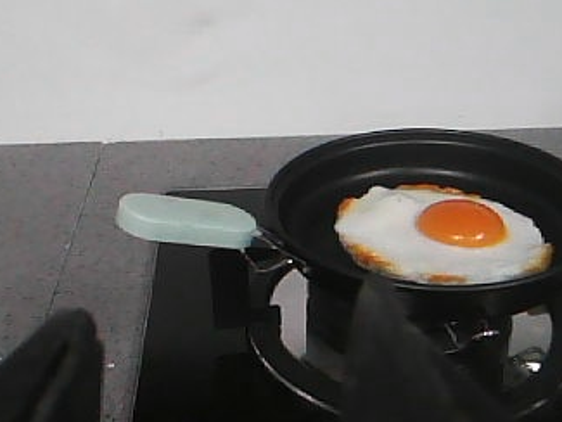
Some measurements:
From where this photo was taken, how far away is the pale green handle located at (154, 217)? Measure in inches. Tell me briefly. That's 14.4in.
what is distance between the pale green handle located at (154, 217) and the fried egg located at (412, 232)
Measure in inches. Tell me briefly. Straight line: 5.5in.
